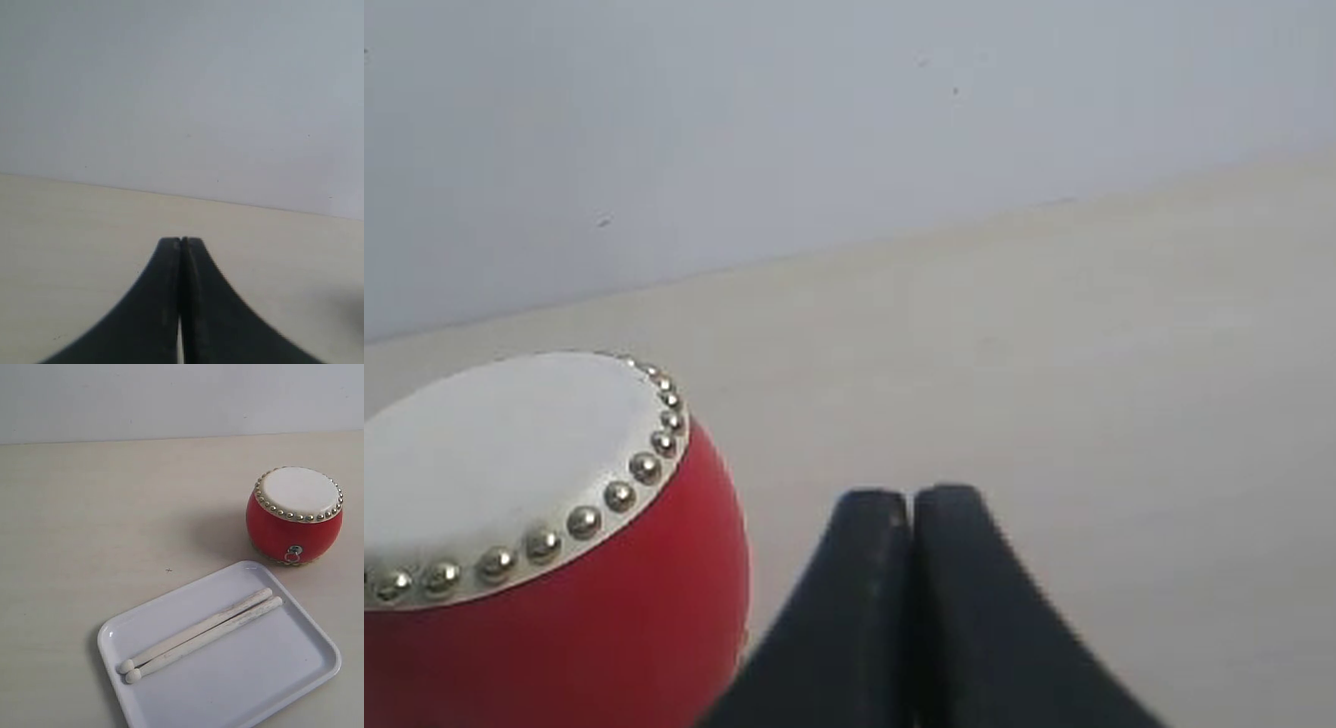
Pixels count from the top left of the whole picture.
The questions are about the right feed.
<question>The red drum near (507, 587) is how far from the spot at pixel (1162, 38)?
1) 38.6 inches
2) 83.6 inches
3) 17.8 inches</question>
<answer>3) 17.8 inches</answer>
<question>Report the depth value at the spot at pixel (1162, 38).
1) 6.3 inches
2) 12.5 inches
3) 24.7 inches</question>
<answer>3) 24.7 inches</answer>
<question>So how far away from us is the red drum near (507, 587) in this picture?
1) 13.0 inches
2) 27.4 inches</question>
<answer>1) 13.0 inches</answer>
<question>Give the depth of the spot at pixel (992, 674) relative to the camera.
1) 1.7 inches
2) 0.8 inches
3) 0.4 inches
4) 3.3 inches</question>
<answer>4) 3.3 inches</answer>
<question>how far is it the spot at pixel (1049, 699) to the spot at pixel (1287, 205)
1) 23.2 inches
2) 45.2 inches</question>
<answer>1) 23.2 inches</answer>
